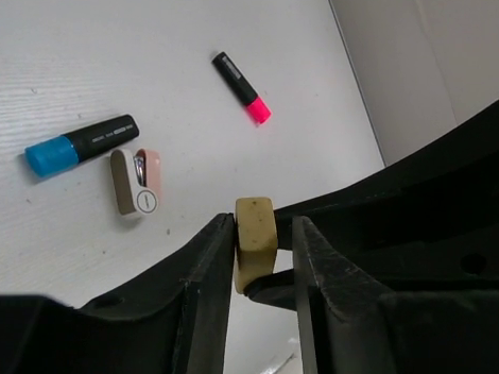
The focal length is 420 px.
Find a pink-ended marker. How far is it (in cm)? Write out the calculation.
Pixel: (236, 80)
Endpoints: (216, 55), (266, 121)
Apparent size = √((266 − 216)² + (121 − 55)²) = 83 px
True size ≈ 10.5 cm
Distance = focal length × true size ÷ apparent size = 420 × 10.5 ÷ 83 = 53.1 cm
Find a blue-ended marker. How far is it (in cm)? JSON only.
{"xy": [58, 154], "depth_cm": 32.9}
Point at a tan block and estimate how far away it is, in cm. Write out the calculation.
Pixel: (254, 216)
Endpoints: (255, 278), (257, 198)
Apparent size = √((257 − 255)² + (278 − 198)²) = 80 px
True size ≈ 2.8 cm
Distance = focal length × true size ÷ apparent size = 420 × 2.8 ÷ 80 = 14.7 cm
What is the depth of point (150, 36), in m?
0.45
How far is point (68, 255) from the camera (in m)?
0.33
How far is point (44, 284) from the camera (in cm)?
31.5
